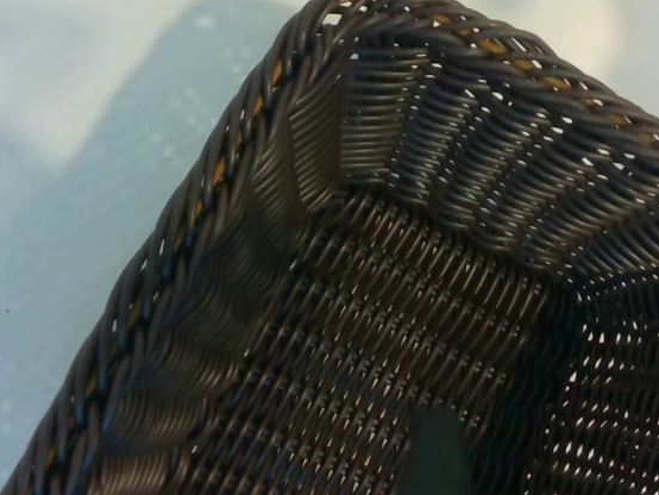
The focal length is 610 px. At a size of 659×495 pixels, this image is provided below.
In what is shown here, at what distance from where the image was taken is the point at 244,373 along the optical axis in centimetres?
27.3

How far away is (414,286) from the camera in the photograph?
0.953 ft

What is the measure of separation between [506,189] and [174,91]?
154mm

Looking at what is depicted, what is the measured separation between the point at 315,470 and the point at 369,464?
0.081 feet

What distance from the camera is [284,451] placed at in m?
0.275

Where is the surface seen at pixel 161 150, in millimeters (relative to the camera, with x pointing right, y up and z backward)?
(-73, 42, -269)

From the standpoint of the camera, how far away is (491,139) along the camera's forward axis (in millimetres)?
248

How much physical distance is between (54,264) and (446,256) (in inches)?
6.81

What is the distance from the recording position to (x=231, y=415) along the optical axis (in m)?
0.272

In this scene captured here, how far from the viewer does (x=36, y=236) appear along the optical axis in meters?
0.257

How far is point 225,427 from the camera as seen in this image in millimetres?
271

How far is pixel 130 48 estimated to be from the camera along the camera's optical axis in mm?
271

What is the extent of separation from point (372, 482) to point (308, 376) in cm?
5.6

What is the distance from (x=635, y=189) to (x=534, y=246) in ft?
0.204

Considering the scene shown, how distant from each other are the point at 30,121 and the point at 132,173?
0.045 m

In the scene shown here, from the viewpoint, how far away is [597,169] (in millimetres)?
236

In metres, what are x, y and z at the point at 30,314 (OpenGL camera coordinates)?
(-0.121, -0.027, -0.255)

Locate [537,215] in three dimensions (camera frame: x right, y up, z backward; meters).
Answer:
(0.094, 0.014, -0.274)
